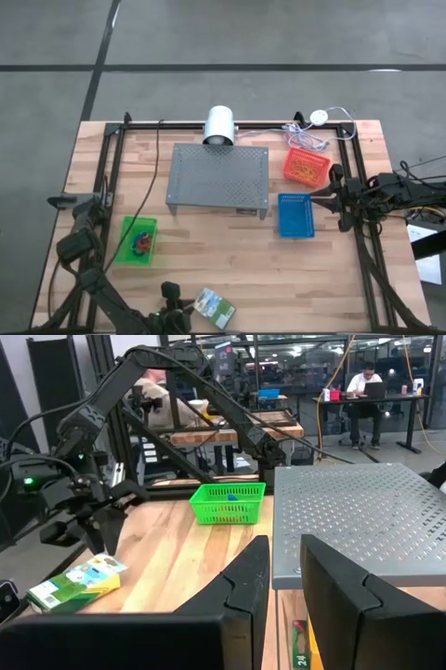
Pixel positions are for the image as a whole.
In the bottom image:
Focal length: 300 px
Are my finger tips less than 30 centimetres off from the box @ x=72, y=586? True or false?
False.

